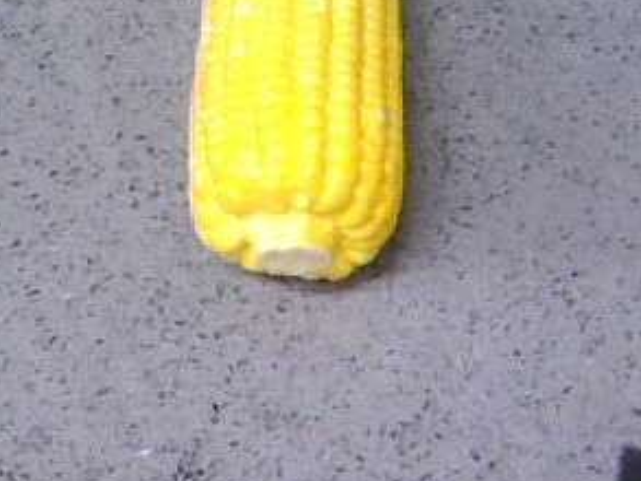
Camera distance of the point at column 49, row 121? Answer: approximately 298 millimetres
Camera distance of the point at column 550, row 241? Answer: approximately 275 millimetres
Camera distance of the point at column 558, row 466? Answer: approximately 245 millimetres
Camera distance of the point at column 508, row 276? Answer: approximately 270 millimetres
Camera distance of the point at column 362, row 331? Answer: approximately 264 millimetres
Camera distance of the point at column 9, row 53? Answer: approximately 310 millimetres
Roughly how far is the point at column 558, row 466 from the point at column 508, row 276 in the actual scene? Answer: approximately 50 millimetres
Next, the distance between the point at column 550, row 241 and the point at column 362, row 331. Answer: approximately 54 millimetres
